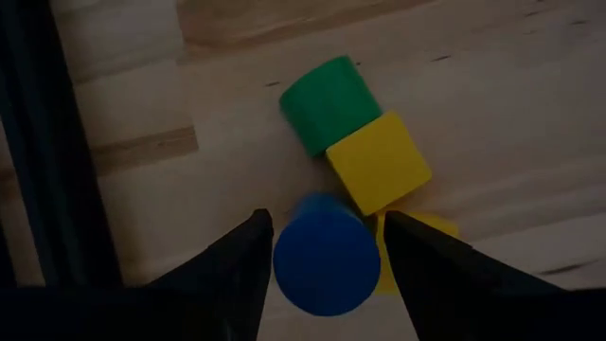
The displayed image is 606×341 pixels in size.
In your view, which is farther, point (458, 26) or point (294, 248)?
point (458, 26)

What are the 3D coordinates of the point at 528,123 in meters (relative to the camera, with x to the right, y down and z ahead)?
(0.096, -0.021, 0.130)

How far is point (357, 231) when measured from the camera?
0.274ft

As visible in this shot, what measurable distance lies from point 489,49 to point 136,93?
0.156 meters

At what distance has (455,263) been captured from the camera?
0.068 m

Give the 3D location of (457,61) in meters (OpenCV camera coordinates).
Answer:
(0.065, -0.048, 0.130)

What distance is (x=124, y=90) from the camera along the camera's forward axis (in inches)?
5.50

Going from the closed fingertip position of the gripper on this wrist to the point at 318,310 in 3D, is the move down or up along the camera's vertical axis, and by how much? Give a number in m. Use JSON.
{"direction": "down", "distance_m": 0.019}

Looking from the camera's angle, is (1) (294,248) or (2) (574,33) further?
(2) (574,33)

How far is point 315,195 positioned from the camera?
0.426 ft

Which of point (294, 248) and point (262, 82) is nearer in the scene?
point (294, 248)

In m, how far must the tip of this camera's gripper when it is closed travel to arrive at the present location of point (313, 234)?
0.028

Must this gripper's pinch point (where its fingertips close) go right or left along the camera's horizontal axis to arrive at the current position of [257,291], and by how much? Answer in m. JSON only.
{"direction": "left", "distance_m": 0.023}

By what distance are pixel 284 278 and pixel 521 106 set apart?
12.2 centimetres

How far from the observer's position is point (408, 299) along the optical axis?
0.089m

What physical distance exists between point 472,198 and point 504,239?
0.90 inches

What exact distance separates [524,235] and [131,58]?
0.192 metres

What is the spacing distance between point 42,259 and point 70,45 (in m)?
0.095

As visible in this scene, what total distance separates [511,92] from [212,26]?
0.133 metres

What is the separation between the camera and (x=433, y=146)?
13.3 centimetres

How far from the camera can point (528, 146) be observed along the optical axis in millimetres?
130

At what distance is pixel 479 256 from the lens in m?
0.072

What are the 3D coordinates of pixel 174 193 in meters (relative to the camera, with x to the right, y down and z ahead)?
(-0.060, 0.009, 0.141)

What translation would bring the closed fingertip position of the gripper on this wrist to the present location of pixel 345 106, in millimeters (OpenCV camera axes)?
(4, -43, 2)

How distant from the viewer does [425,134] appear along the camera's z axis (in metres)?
0.133
